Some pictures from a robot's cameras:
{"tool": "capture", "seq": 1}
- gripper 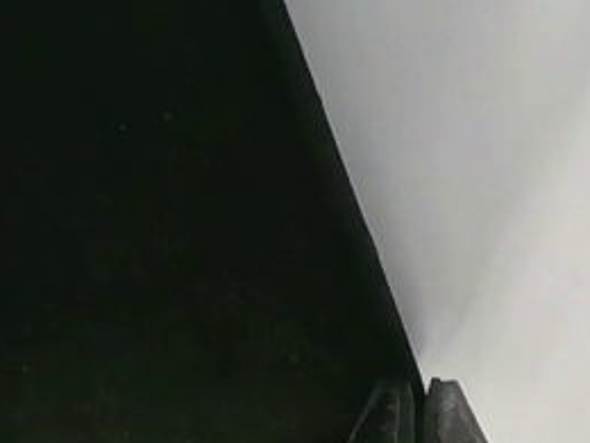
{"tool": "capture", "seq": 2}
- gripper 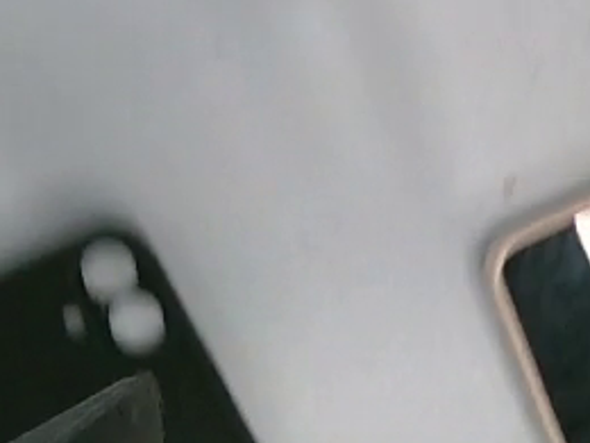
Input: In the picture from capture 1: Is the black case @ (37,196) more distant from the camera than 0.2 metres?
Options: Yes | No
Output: No
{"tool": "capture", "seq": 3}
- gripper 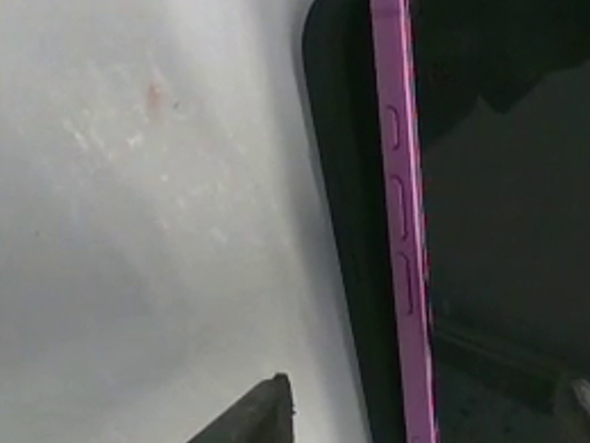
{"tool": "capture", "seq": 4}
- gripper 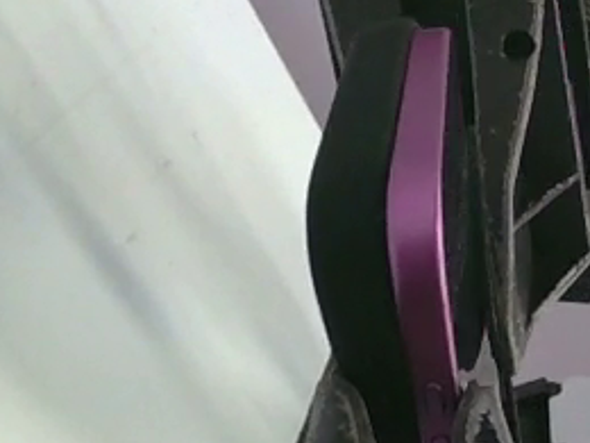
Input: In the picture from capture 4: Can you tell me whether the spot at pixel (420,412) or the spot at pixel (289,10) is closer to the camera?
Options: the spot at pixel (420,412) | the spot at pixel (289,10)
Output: the spot at pixel (420,412)
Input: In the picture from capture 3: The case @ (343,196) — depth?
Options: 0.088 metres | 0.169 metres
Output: 0.169 metres
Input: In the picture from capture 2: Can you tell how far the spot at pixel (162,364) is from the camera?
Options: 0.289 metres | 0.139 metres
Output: 0.289 metres
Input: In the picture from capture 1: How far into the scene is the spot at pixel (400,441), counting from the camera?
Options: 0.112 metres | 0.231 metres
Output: 0.112 metres
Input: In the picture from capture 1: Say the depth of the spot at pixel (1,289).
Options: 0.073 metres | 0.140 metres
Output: 0.140 metres
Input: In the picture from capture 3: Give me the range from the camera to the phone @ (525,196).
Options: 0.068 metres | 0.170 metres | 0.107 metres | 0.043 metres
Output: 0.170 metres
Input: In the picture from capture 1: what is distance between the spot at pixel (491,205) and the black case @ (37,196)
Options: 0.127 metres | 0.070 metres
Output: 0.070 metres
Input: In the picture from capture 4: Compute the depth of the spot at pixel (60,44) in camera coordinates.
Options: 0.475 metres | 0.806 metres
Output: 0.475 metres
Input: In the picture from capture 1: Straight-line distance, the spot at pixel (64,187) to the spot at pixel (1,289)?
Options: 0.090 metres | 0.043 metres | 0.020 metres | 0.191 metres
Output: 0.020 metres
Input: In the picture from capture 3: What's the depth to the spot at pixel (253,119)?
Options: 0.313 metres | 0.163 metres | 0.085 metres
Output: 0.163 metres
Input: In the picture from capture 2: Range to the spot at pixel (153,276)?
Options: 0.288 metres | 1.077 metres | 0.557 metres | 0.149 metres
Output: 0.288 metres
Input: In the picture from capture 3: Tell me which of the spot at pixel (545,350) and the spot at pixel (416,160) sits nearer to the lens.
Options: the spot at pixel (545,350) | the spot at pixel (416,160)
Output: the spot at pixel (416,160)
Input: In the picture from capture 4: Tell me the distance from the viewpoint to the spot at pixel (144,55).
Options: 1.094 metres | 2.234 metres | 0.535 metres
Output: 0.535 metres
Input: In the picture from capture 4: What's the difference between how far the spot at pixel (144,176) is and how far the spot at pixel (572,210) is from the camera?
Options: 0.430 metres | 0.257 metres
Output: 0.257 metres
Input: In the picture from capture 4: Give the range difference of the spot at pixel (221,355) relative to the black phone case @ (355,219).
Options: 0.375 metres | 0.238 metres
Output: 0.375 metres
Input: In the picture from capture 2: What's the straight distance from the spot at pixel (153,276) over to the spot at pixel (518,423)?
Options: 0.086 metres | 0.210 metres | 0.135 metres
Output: 0.135 metres
